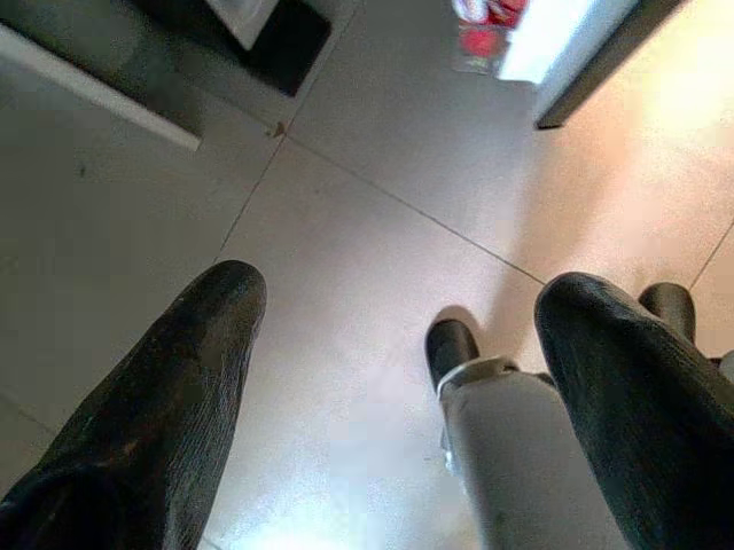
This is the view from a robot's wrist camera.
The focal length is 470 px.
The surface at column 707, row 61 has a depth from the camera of 0.596 m.
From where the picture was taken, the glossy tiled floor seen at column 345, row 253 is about 0.647 m away.
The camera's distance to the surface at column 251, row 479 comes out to 0.673 m.
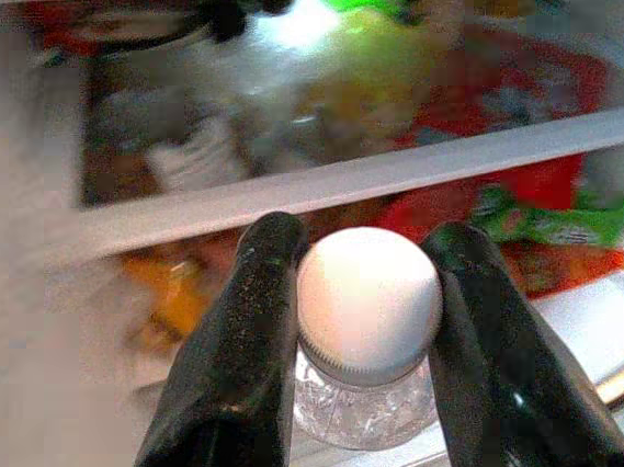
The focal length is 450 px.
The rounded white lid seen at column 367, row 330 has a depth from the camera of 0.078 m.
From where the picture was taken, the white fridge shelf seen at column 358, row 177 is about 0.326 m away.
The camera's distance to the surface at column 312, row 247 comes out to 0.091 m.
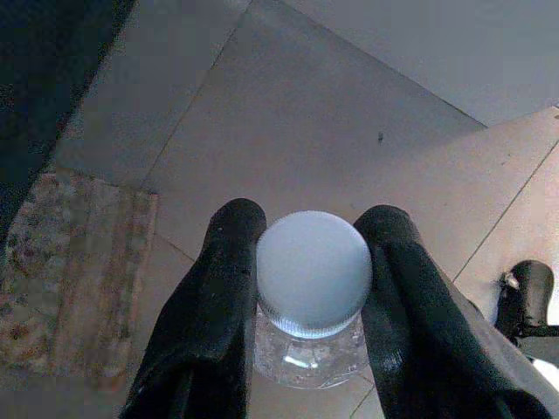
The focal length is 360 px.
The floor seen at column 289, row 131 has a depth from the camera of 0.671 m.
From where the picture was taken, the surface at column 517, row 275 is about 0.619 m away.
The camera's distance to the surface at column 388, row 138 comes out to 0.642 m.
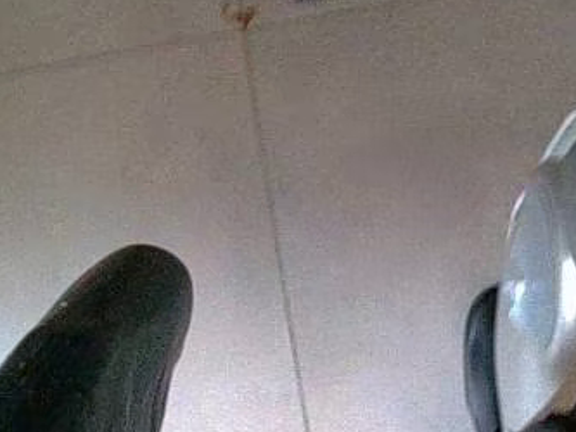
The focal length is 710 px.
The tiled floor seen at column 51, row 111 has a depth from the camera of 0.604 m.
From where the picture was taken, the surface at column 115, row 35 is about 0.599 m away.
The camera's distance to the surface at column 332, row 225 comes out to 0.562 m.
